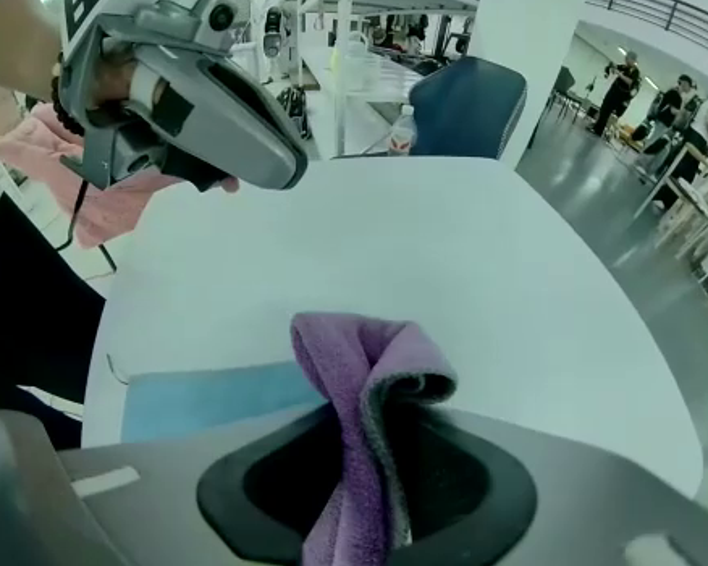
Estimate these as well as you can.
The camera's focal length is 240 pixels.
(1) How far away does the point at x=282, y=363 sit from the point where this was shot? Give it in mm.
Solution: 178 mm.
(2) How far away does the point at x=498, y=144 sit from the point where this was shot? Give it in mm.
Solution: 524 mm.
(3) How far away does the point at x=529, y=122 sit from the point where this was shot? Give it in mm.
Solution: 684 mm.
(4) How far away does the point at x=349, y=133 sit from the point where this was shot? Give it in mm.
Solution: 1727 mm.
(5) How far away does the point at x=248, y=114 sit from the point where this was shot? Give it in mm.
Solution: 99 mm.
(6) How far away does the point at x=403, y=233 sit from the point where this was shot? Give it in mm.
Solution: 269 mm.
